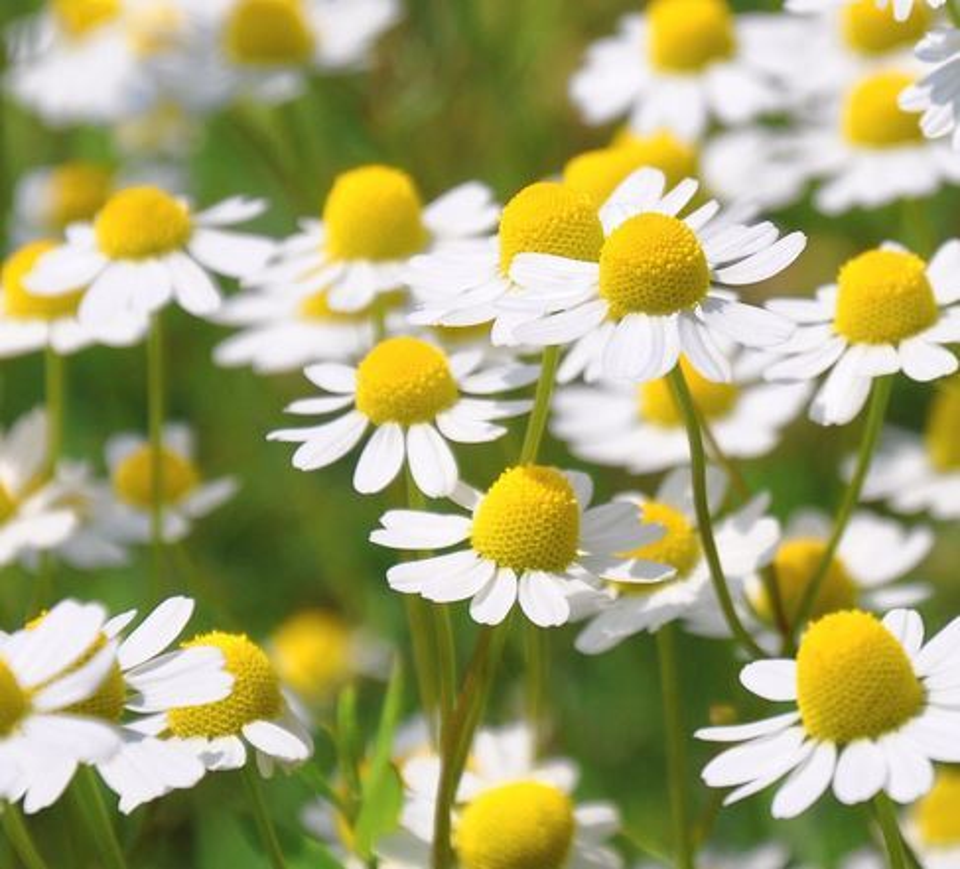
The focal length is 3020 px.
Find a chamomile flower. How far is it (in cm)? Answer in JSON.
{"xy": [657, 284], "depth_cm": 23.2}
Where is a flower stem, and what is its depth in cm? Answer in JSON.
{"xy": [704, 511], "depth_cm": 23.1}
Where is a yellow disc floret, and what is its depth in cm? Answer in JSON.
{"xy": [854, 678], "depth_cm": 21.8}
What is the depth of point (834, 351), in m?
0.254
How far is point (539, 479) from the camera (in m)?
0.234
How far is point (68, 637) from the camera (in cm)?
21.0
